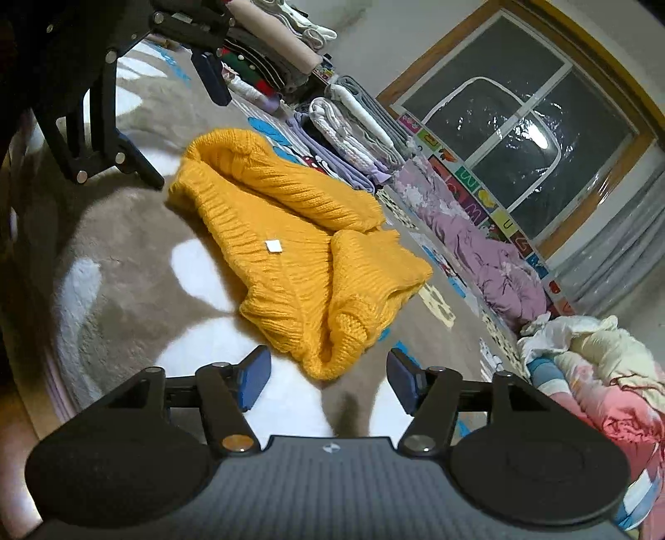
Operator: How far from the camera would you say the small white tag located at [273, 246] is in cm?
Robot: 19.2 centimetres
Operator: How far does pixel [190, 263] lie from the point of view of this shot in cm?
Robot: 16.9 centimetres
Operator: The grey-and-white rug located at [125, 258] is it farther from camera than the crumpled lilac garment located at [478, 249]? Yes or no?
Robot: no
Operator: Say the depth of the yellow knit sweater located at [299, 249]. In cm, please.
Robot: 23.2 centimetres
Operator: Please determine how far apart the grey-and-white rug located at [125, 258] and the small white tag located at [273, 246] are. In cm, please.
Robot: 9.1 centimetres
